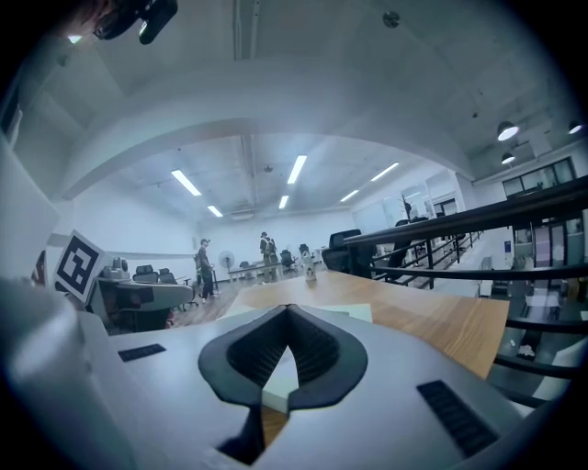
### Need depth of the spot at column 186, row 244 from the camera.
The spot at column 186, row 244 sits about 4.52 meters away.

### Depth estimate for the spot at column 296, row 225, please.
5.78 meters.

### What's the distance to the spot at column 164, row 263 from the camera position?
Somewhere near 3.26 meters.

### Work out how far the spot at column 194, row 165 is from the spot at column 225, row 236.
Straight line: 3.13 meters.

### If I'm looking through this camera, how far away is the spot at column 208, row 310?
I'd estimate 2.57 meters.

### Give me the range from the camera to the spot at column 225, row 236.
Roughly 5.33 meters.

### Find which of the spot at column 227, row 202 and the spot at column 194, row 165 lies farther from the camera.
The spot at column 227, row 202, I'd say.

